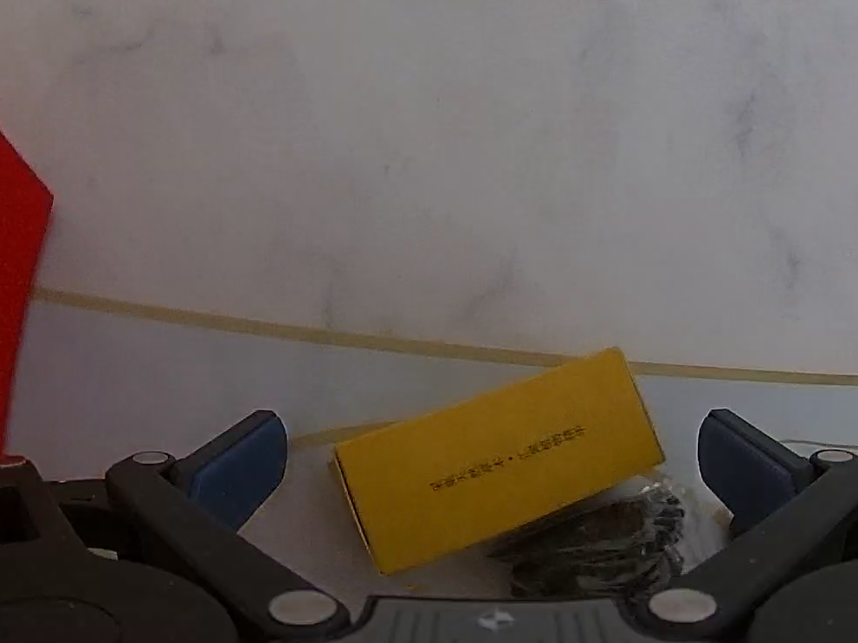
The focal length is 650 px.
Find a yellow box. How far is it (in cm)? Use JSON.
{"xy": [459, 476], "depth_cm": 12.7}
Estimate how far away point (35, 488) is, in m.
0.076
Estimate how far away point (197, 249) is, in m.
0.163
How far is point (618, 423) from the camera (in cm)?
13.5
